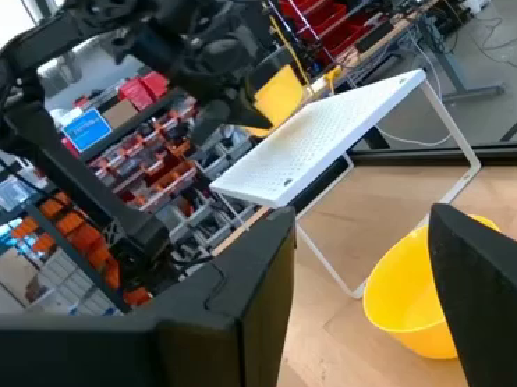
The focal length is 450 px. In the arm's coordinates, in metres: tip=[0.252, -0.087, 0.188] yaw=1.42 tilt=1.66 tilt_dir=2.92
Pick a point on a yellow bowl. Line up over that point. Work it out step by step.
Yellow bowl: pixel (403, 309)
Where the gripper would land: below the image
Error right in the image ≈ -0.055 m
Error up in the image ≈ 0.230 m
Image right, in the arm's axes = (cos(yaw), sin(yaw)) = (cos(1.42), sin(1.42)) = (0.150, 0.989)
Image up, in the arm's axes = (-sin(yaw), cos(yaw)) = (-0.989, 0.150)
Move = error right * image right + error up * image up = -0.055 * (0.150, 0.989) + 0.230 * (-0.989, 0.150) = (-0.236, -0.020) m
Target = tip + move = (0.252, -0.087) + (-0.236, -0.020) = (0.016, -0.107) m
Length of the move = sqrt((-0.236)^2 + (-0.020)^2) = 0.237 m
Lined up to begin with (within 0.02 m)? 0.237 >= 0.02, so no
